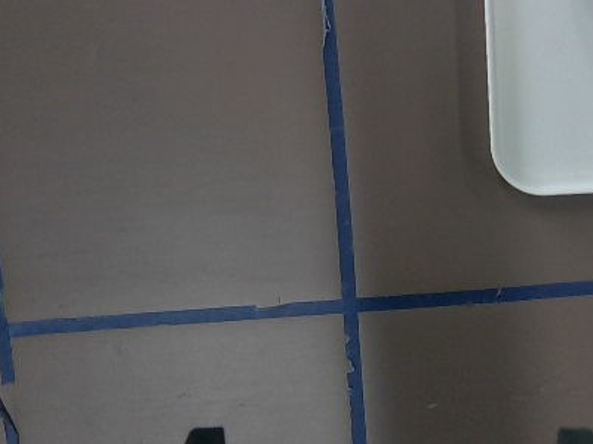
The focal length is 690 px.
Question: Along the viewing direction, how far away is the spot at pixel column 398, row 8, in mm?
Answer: 449

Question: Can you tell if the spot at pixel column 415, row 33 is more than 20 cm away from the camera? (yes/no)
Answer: yes

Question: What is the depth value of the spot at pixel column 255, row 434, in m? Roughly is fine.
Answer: 0.48

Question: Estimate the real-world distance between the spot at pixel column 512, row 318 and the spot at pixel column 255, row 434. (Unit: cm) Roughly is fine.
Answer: 19

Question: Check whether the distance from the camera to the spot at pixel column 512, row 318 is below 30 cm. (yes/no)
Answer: no

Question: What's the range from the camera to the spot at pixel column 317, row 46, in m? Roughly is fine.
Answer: 0.45

